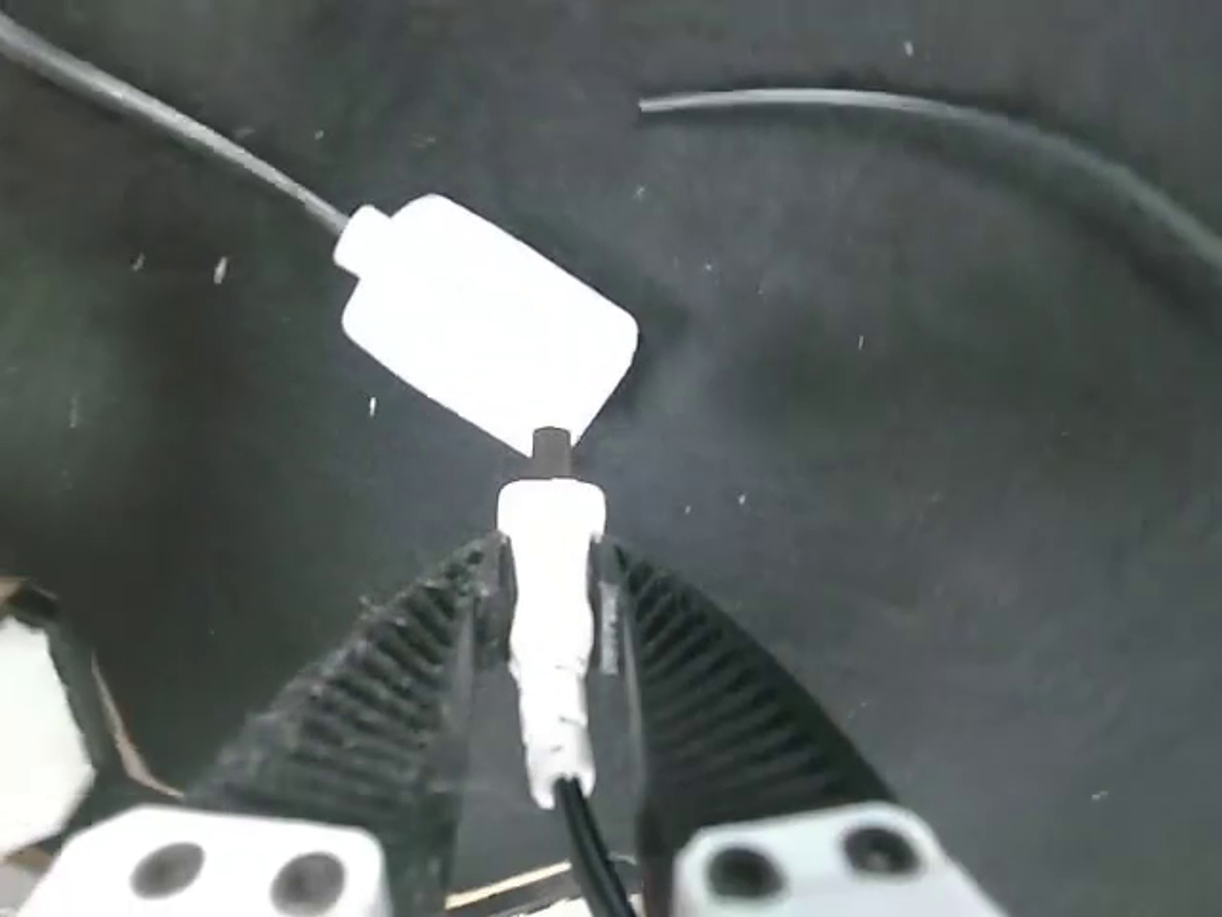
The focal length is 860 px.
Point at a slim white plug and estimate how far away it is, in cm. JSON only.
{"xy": [548, 650], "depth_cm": 12.3}
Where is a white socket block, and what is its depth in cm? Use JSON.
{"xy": [485, 323], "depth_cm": 15.7}
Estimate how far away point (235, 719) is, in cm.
22.4
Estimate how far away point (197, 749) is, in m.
0.23
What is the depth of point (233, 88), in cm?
15.6
